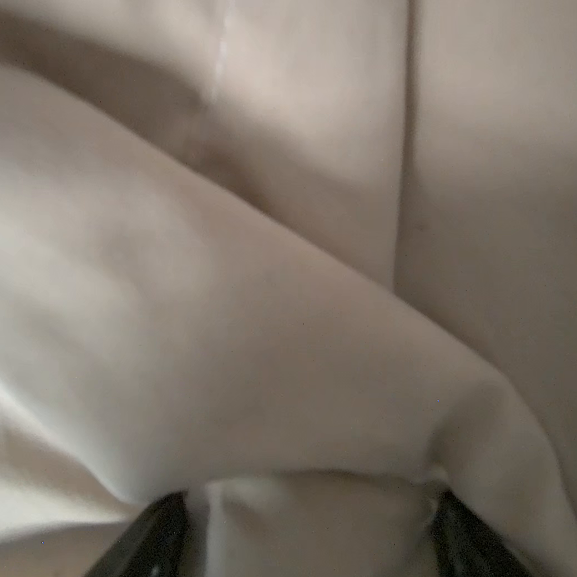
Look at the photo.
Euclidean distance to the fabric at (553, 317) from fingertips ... 2.8 inches
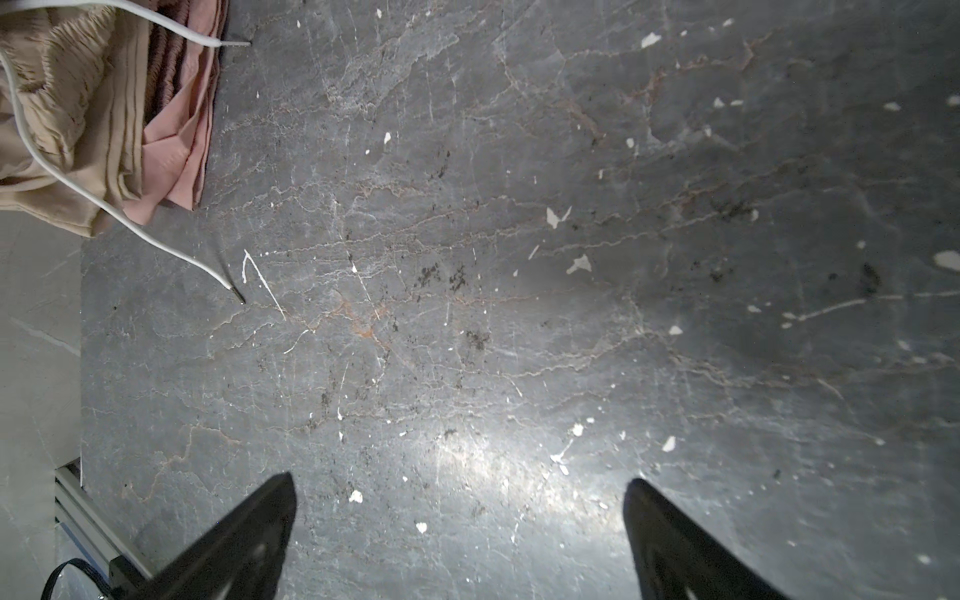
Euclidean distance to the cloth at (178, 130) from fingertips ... 13.5 inches
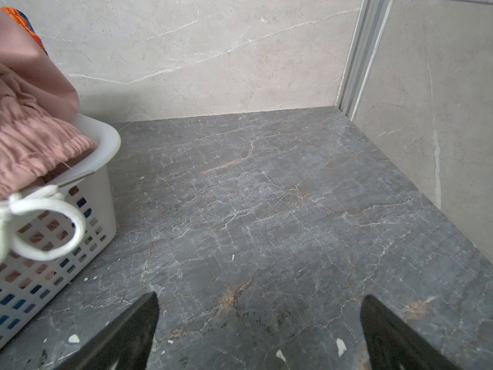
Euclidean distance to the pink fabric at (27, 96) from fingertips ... 7.6 inches
